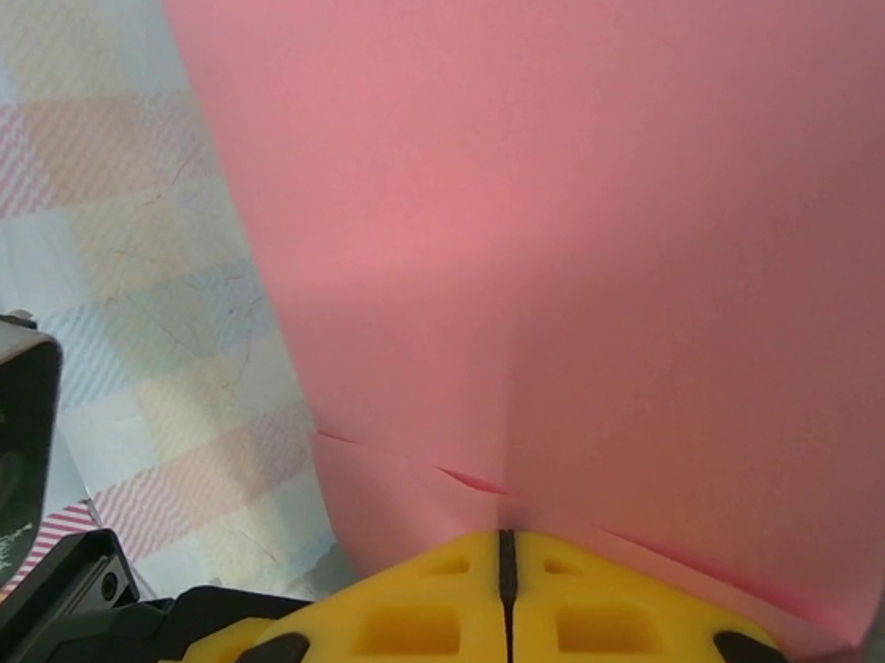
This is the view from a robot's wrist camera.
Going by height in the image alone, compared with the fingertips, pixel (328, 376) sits higher.
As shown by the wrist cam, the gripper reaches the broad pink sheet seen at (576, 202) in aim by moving up.
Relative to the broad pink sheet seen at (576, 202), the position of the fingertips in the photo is lower.
